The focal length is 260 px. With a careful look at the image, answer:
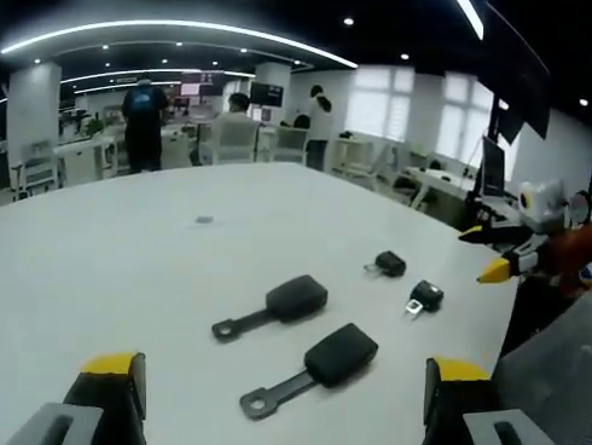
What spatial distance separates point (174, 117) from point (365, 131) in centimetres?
359.5

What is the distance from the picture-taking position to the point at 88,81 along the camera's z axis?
3.58 m

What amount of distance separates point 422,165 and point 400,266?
4349 millimetres

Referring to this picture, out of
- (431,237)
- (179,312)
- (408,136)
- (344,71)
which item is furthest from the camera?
(344,71)

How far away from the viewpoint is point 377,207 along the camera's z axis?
32.40 inches

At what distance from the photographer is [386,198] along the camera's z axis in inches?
37.44

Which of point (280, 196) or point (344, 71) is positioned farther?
point (344, 71)

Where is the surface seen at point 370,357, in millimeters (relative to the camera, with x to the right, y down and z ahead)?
(82, 143, 242)

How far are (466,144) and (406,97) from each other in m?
1.45

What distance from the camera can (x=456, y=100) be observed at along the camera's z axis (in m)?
3.52

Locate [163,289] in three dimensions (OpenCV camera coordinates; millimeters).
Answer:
(-189, 94, 325)

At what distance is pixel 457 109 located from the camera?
3.53 meters

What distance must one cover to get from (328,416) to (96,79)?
21.268 feet

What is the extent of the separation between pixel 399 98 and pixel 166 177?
478.1cm

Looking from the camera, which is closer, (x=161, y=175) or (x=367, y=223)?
(x=367, y=223)

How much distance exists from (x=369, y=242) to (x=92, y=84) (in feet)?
20.81

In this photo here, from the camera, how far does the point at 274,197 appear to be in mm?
771

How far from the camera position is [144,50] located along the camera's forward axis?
3.71m

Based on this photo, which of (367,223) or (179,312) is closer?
(179,312)

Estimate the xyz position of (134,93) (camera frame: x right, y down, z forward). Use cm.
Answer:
(-165.5, -139.4, 206.9)

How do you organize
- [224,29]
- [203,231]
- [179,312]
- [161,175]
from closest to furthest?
[179,312]
[203,231]
[161,175]
[224,29]

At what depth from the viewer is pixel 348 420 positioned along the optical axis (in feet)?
0.62

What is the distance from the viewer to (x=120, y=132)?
2247 mm
